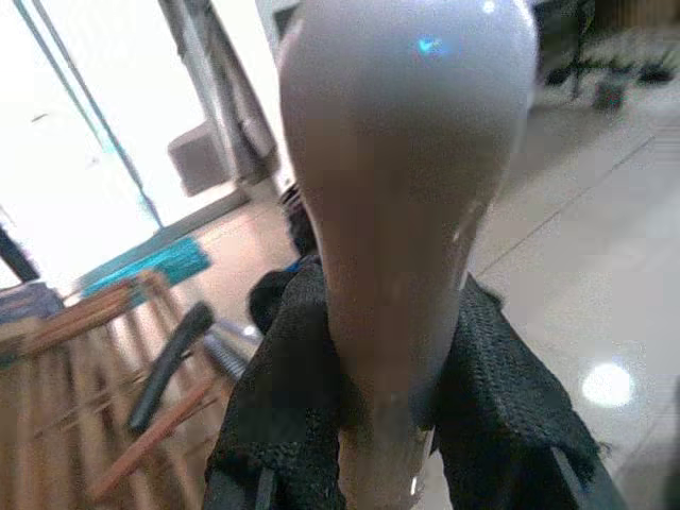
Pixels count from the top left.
Distance from camera: which is greater, the point at (137, 413) or the point at (584, 440)? Reply in plain English.
The point at (137, 413) sits farther back.
What's the straight distance from the point at (137, 413) over to the point at (137, 325)? Reply in plain English.
My estimate is 0.269 metres.
The point at (197, 378) farther than the point at (401, 486) by? Reply in plain English.
Depth difference is 0.516 metres.
Report the depth value at the point at (137, 325). Reply in plain English.
The camera is 0.768 metres from the point at (137, 325).
camera to the point at (269, 341) distance pls
Reply in plain English.
0.068 metres or so.
